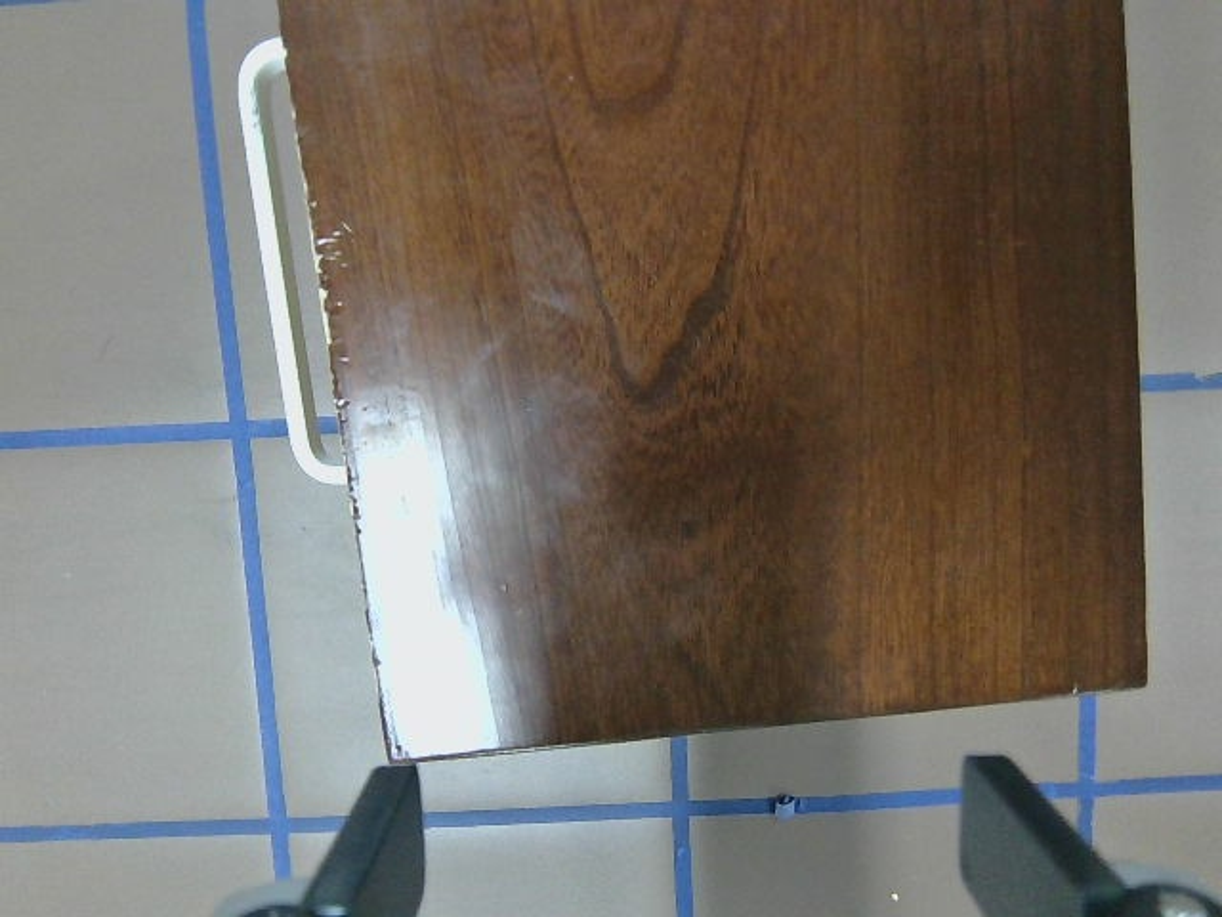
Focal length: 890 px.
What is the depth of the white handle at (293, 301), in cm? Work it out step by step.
Actual size ≈ 16.4 cm
Endpoints: (256, 46), (319, 479)
Size in the image = √((319 - 256)² + (479 - 46)²) = 438 px
Depth = focal length · actual size / size in the image = 890 · 16.4 / 438 = 33.3 cm
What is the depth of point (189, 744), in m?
0.530
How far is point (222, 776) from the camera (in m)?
0.533
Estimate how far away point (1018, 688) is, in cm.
30.2
